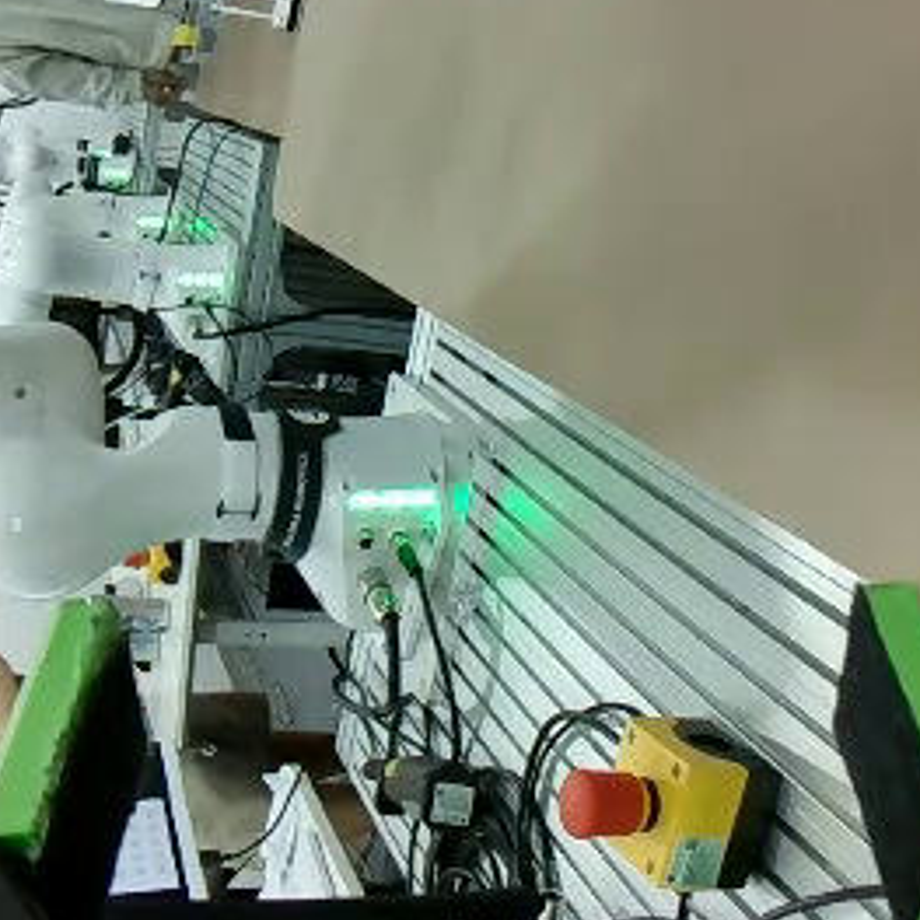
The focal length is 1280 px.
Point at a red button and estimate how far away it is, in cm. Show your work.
Position in the image: (603, 802)
Opposite edges: (561, 804), (652, 804)
Size in pixels = 652 − 561 = 91 px
Real size ≈ 4.7 cm
Depth = focal length × real size / size in pixels = 1280 × 4.7 / 91 = 66.1 cm
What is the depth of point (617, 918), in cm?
73.7
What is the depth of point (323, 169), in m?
1.01
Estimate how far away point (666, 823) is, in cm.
62.6
